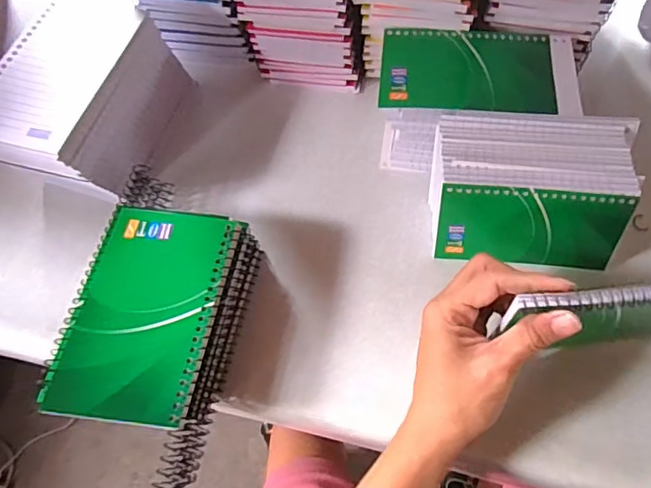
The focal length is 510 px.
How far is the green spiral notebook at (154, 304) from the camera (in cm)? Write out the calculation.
Edge pixels: (170, 211), (114, 423)
Physical span ≈ 14.0 cm
Span in the image = √((170 − 114)² + (423 − 211)²) = 219 px
Distance = focal length × physical span / span in the image = 510 × 14.0 / 219 = 32.6 cm
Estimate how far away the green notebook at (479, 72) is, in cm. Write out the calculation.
Edge pixels: (379, 69), (577, 74)
Physical span ≈ 15.1 cm
Span in the image = √((577 − 379)² + (74 − 69)²) = 198 px
Distance = focal length × physical span / span in the image = 510 × 15.1 / 198 = 38.9 cm
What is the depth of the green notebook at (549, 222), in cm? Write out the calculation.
Edge pixels: (436, 218), (625, 232)
Physical span ≈ 13.6 cm
Span in the image = √((625 − 436)² + (232 − 218)²) = 190 px
Distance = focal length × physical span / span in the image = 510 × 13.6 / 190 = 36.5 cm
